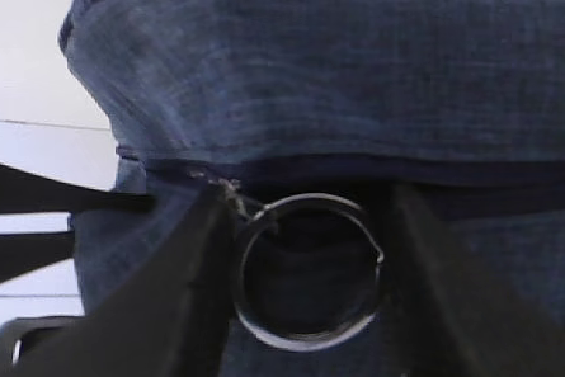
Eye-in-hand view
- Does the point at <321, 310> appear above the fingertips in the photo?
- no
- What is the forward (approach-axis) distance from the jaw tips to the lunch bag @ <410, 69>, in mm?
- about 21mm
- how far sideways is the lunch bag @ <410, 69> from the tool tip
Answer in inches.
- 0.9in right
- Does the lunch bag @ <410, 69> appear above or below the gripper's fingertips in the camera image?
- above
